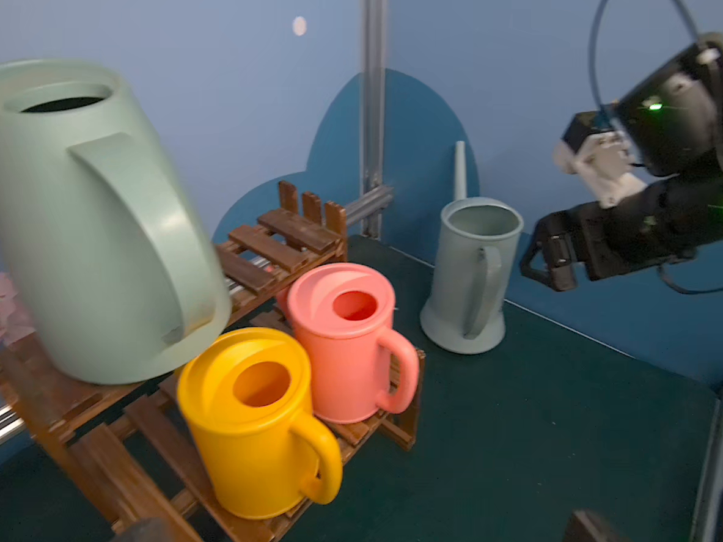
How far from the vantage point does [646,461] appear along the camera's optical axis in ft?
1.700

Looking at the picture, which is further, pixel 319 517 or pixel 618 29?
pixel 618 29

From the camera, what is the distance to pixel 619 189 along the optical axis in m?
0.350

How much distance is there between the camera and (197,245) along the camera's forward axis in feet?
0.726

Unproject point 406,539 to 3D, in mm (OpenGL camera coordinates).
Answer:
(50, -279, -450)

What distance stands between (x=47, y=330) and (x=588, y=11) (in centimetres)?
65.2

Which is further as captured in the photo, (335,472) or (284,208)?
(284,208)

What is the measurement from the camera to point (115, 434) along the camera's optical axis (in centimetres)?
38.0

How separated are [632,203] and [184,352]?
364mm

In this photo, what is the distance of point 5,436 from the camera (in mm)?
483

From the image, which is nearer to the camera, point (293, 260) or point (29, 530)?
point (293, 260)

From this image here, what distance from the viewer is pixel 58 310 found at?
0.251 meters

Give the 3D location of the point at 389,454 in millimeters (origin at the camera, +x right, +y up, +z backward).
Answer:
(36, -220, -522)

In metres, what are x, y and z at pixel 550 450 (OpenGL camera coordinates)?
(0.247, -0.220, -0.528)

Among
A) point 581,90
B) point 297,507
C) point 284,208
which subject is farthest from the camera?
point 581,90

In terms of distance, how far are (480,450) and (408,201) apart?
0.472 m

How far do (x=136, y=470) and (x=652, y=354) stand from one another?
28.88 inches

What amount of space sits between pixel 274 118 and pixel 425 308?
0.383 m

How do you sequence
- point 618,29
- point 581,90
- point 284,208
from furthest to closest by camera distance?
1. point 581,90
2. point 618,29
3. point 284,208

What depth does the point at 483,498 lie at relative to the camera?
0.483m

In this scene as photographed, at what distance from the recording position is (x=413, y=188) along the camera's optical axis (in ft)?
2.681

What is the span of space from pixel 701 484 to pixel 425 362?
371 millimetres

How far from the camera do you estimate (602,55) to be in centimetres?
53.4
